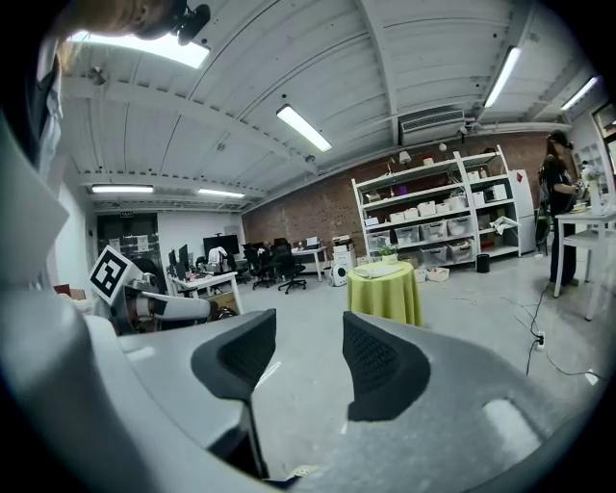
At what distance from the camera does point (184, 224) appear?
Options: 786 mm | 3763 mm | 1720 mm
3763 mm
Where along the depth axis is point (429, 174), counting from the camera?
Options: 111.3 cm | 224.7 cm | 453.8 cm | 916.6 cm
224.7 cm
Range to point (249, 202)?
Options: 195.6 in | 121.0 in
195.6 in
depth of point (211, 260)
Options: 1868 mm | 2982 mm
2982 mm
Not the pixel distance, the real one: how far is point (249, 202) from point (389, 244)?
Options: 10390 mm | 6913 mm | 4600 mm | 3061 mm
4600 mm
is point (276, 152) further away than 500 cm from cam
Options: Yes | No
No
